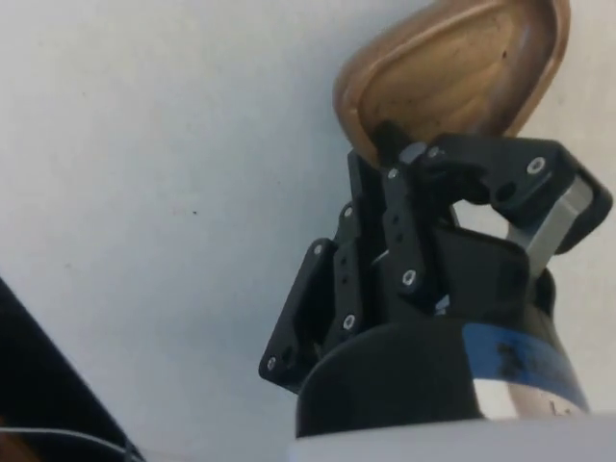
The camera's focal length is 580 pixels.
**Could you estimate how far the surface at (188,127) is from the camera (cm)?**
32.5cm

**Of the surface at (165,334) and the surface at (58,200), which lies nearer to the camera?**
the surface at (58,200)

**the depth at the surface at (81,292) (cm)?**
43.3cm

**Can you tell if the surface at (326,151) is closer to the camera than the surface at (218,294)?**
yes

**Find the distance between the surface at (112,84) and the camera. I need it in cm.**
31.7cm

**Find the distance between the surface at (188,127) and the surface at (112,84). I need it in cm.**
4.5cm

**Please give distance of the surface at (58,200) from the surface at (218,294). I need it in cm.**
12.0cm

